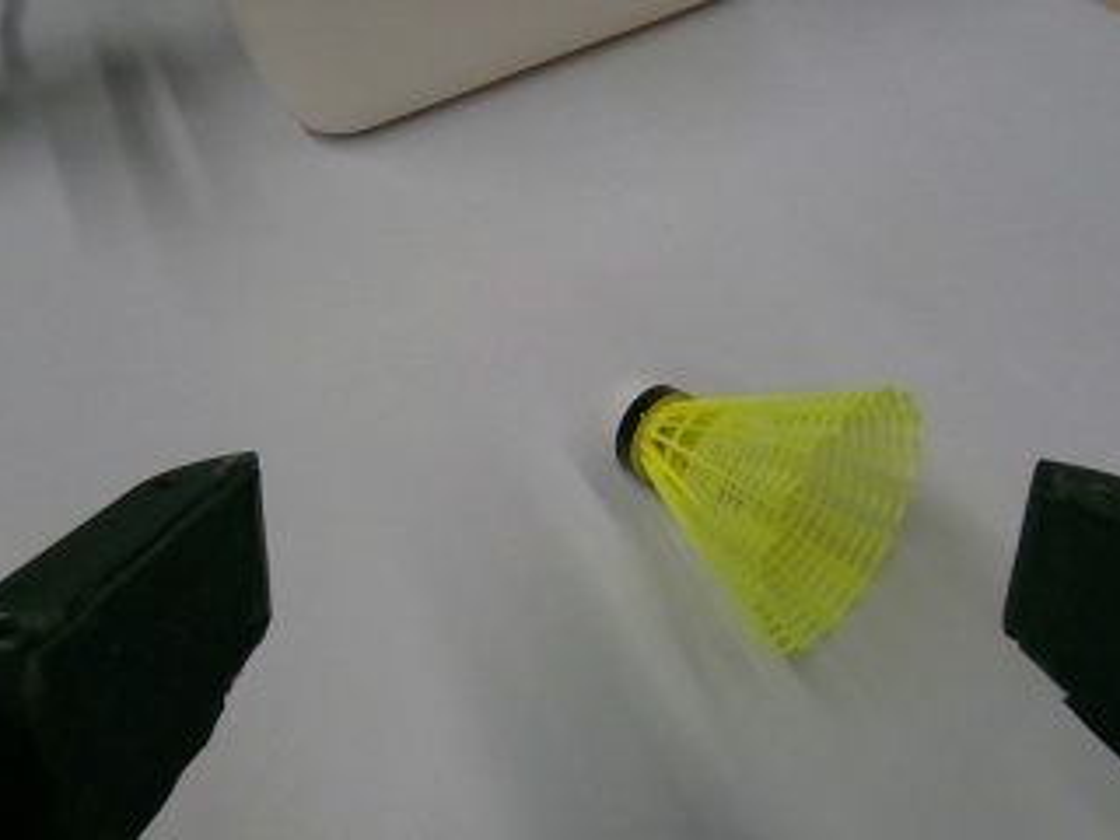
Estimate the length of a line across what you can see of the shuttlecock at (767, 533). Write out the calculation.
True span ≈ 6.0 cm
Edges: (766, 645), (770, 397)
Apparent span = √((770 - 766)² + (645 - 397)²) = 248 px
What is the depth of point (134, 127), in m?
0.361
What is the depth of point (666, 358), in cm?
24.1
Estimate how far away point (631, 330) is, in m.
0.250
